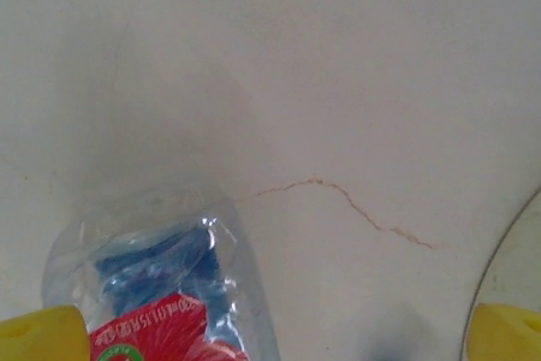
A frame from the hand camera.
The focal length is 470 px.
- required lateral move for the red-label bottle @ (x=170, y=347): left
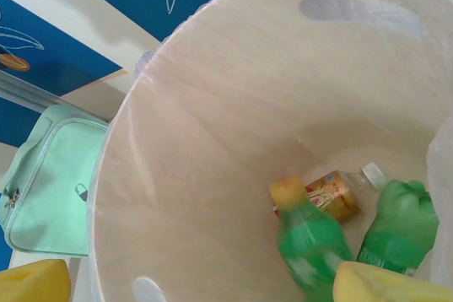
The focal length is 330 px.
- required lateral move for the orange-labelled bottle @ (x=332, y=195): right
